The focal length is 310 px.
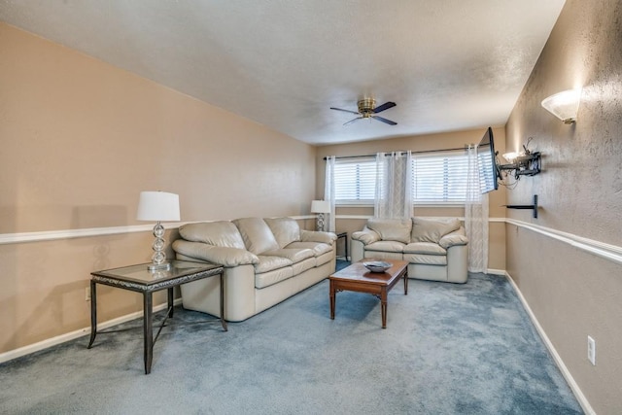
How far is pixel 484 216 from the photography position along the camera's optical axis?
5059 millimetres

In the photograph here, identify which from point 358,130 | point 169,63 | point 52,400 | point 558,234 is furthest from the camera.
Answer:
point 358,130

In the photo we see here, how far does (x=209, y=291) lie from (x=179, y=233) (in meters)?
0.83

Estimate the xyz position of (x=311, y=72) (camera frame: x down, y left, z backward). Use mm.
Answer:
(-1308, -5, -3000)

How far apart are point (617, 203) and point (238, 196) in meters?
3.96

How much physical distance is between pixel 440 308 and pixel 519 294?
107 cm

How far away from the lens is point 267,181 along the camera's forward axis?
5.14 meters

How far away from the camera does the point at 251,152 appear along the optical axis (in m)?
4.75

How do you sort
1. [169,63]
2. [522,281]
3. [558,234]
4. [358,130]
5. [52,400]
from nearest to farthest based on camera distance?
[52,400], [558,234], [169,63], [522,281], [358,130]

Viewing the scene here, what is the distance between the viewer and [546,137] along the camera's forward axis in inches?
99.6

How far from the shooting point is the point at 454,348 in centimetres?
246

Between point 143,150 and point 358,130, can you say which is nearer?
point 143,150

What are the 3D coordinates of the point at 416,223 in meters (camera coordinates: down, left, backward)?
(0.27, -1.80, -5.28)

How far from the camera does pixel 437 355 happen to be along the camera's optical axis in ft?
7.72

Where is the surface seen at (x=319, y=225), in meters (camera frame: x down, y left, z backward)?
(0.36, -0.16, -6.12)

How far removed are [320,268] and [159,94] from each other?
297 cm

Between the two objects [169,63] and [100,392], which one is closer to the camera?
[100,392]

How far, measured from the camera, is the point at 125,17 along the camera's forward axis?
7.11 feet

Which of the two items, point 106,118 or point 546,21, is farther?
point 106,118

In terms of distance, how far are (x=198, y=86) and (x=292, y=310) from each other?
2644mm

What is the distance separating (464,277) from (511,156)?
177 cm

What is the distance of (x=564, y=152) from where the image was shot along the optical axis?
82.7 inches

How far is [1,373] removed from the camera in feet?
6.88
